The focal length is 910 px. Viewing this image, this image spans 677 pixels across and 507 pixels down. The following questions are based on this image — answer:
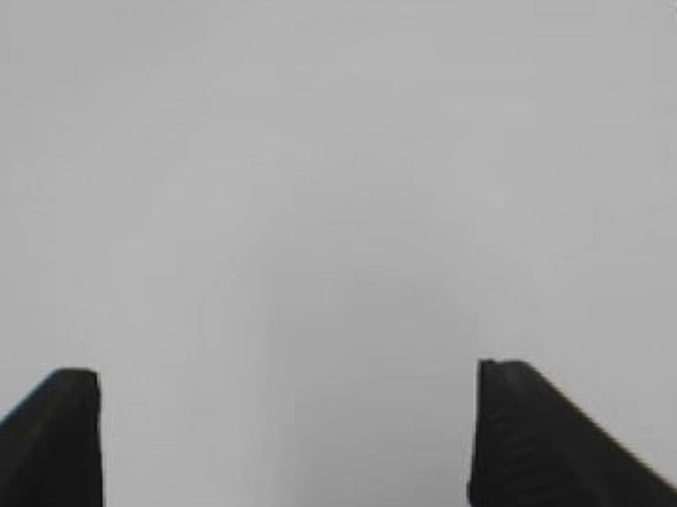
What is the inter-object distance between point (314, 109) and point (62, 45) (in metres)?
0.142

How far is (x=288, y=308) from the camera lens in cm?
39.6

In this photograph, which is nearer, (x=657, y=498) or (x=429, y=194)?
(x=657, y=498)

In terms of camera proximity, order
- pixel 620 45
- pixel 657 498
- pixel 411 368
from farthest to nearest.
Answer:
pixel 620 45 > pixel 411 368 > pixel 657 498

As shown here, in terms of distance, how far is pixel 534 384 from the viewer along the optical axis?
11.0cm

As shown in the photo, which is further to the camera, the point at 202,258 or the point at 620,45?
the point at 620,45

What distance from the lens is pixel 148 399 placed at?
1.211 ft

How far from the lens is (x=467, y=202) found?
43.1cm

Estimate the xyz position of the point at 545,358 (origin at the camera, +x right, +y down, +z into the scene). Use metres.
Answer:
(0.086, 0.044, 0.386)

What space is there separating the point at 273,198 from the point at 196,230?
1.55 inches

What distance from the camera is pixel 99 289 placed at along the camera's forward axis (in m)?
0.398

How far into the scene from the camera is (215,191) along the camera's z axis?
0.431 metres

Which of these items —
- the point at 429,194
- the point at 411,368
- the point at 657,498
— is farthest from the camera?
the point at 429,194

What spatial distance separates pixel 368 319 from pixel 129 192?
130 millimetres

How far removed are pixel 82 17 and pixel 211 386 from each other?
23.7 cm

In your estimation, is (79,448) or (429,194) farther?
(429,194)

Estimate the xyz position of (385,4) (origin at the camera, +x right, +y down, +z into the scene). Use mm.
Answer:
(26, -138, 508)

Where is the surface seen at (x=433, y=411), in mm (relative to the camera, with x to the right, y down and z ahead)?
(38, 63, 371)

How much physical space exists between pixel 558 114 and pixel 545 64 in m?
0.035

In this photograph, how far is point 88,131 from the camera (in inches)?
17.69

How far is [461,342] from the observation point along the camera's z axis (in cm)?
39.0

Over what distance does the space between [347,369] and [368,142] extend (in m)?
0.126

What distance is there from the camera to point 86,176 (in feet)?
1.422
